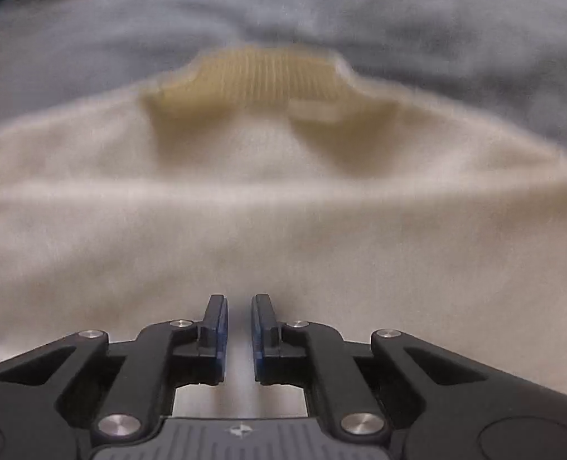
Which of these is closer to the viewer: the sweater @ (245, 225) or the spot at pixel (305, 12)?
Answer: The sweater @ (245, 225)
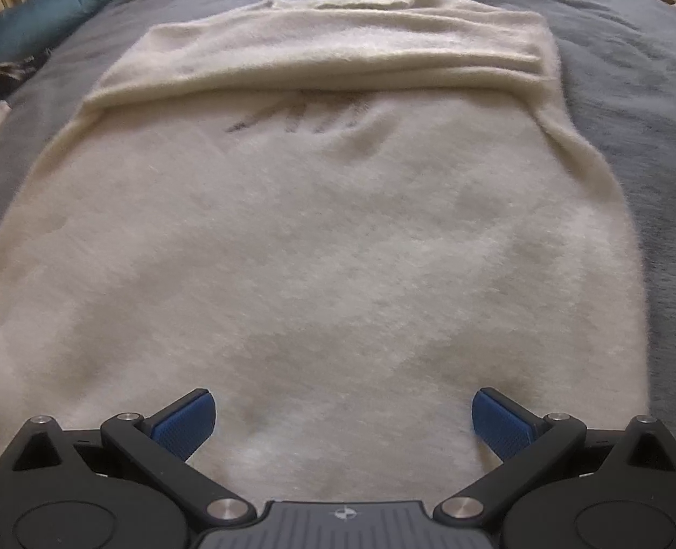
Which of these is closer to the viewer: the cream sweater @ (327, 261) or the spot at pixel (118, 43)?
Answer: The cream sweater @ (327, 261)
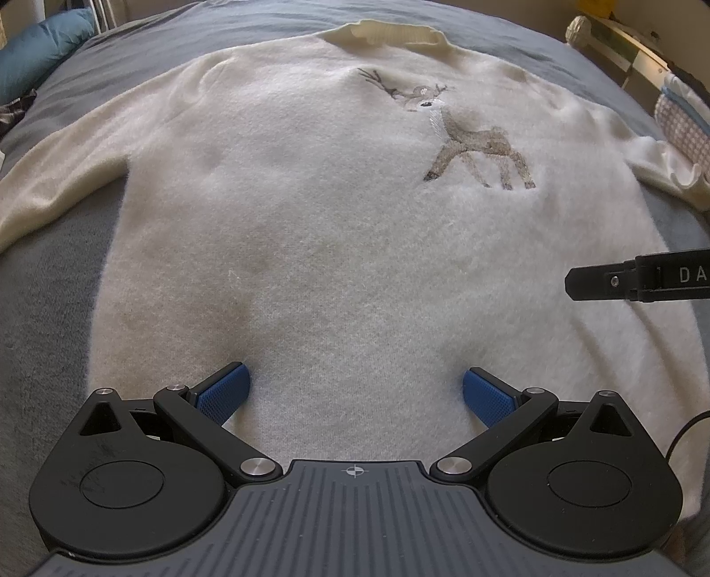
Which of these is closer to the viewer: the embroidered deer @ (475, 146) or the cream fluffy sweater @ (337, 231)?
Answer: The cream fluffy sweater
